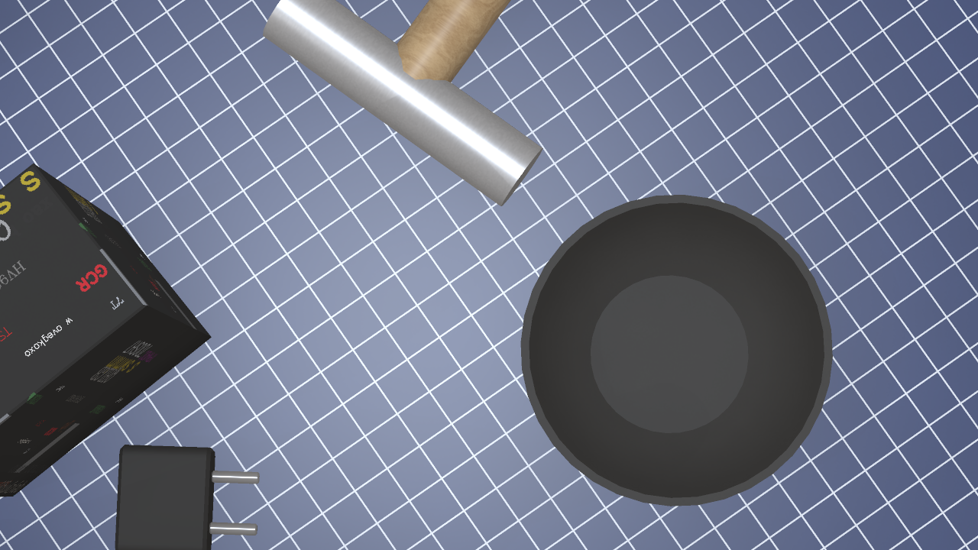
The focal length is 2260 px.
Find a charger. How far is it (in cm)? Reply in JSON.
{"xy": [172, 498], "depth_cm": 82.8}
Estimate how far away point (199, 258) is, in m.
0.854
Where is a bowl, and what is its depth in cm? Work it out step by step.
Position in the image: (676, 350)
Opposite edges: (537, 280), (815, 420)
Apparent size = √((815 - 537)² + (420 - 280)²) = 311 px
Physical size ≈ 11.2 cm
Distance from the camera = focal length · physical size / apparent size = 2260 · 11.2 / 311 = 81.4 cm
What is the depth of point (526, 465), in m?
0.847
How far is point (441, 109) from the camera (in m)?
0.832
